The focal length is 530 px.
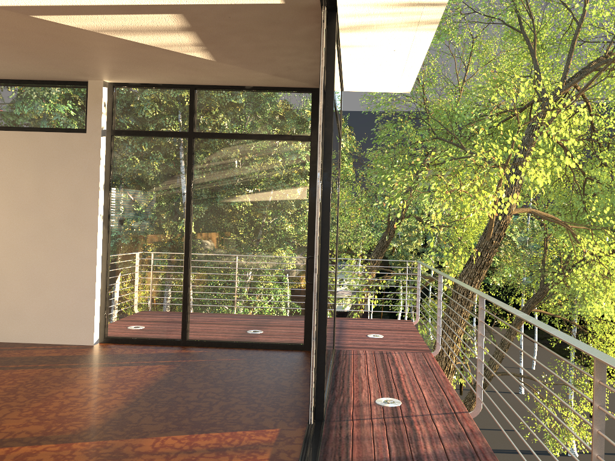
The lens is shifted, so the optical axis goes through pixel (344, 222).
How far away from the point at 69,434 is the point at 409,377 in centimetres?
239

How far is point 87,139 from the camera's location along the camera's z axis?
4960 millimetres

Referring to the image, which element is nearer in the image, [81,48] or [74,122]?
[81,48]

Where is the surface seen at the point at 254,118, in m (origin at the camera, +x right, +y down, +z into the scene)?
(-0.86, -0.99, 5.04)

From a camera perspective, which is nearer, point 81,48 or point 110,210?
point 81,48

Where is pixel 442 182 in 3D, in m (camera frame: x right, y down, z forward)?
(1.19, -0.49, 6.46)

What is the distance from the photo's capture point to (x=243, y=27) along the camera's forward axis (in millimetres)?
3345

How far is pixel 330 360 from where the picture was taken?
4214 mm

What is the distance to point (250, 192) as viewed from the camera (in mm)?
5038

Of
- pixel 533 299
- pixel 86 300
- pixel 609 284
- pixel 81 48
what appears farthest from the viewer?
pixel 533 299

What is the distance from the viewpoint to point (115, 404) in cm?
337

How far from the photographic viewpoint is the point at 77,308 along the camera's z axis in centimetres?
495

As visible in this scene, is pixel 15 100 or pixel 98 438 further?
pixel 15 100

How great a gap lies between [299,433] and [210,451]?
510 millimetres

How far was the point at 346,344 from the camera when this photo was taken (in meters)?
5.30

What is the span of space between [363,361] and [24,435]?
2.59 m

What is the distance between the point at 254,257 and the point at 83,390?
6.13 feet

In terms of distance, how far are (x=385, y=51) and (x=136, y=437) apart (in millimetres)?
3203

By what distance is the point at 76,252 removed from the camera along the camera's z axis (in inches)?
195

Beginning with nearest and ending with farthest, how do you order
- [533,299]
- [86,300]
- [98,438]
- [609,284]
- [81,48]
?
[98,438]
[81,48]
[86,300]
[609,284]
[533,299]

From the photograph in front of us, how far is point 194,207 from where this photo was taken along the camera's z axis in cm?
505

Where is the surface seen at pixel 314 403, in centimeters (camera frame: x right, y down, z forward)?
(-18, 109, 318)

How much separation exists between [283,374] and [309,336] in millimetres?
839
